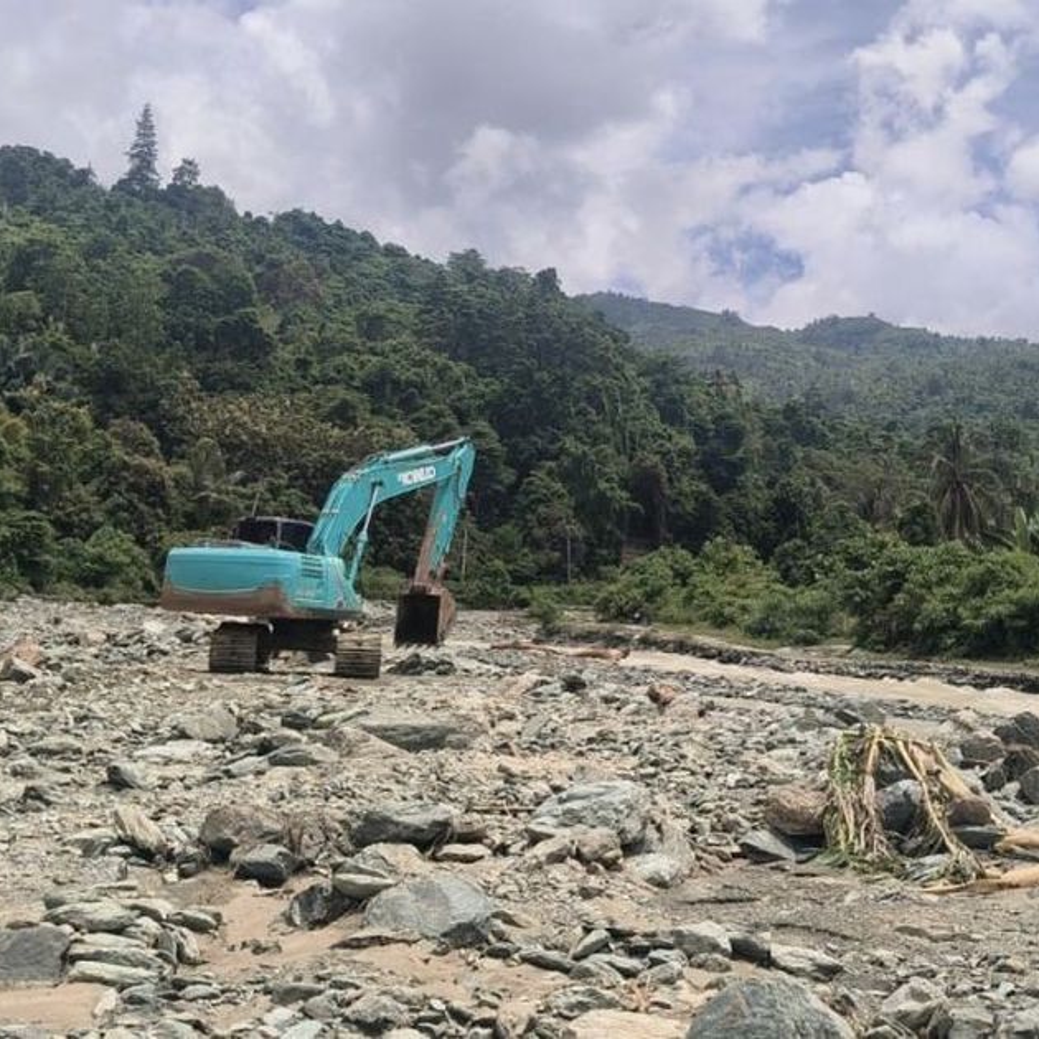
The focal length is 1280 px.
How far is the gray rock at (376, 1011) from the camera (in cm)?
502.0
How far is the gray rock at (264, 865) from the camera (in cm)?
725.4
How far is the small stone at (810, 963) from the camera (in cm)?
609.0
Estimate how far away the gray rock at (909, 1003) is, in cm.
529.3
